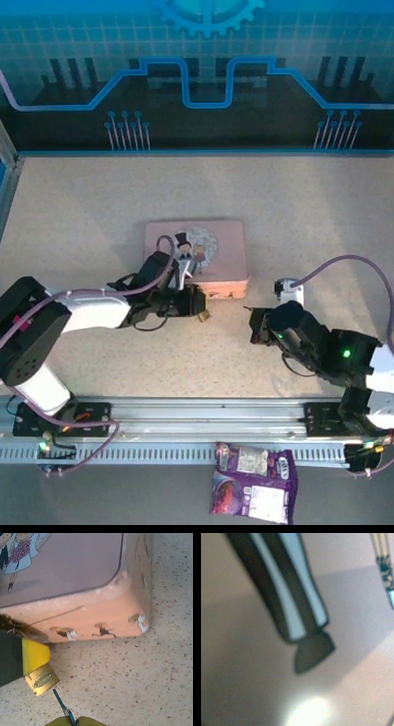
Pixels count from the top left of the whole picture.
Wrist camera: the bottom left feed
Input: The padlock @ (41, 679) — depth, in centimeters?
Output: 22
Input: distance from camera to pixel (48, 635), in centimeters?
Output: 23
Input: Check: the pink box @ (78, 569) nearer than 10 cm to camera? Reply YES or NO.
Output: NO
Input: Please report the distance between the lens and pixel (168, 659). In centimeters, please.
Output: 21
